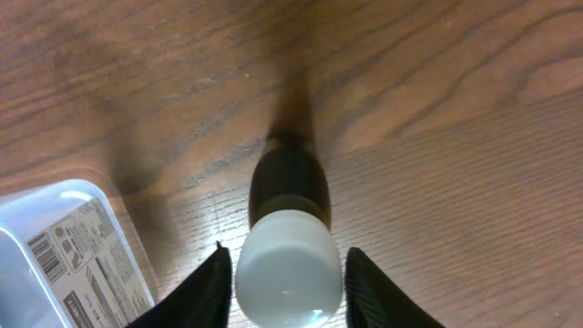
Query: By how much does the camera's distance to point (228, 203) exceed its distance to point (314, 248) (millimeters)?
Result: 113
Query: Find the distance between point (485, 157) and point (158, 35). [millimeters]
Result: 207
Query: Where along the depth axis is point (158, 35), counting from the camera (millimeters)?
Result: 165
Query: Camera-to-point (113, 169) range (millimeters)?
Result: 185
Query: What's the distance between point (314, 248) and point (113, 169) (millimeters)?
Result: 161
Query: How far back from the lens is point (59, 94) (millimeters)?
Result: 174
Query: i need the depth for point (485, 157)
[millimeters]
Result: 181
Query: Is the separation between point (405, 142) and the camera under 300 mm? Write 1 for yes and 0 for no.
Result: 1
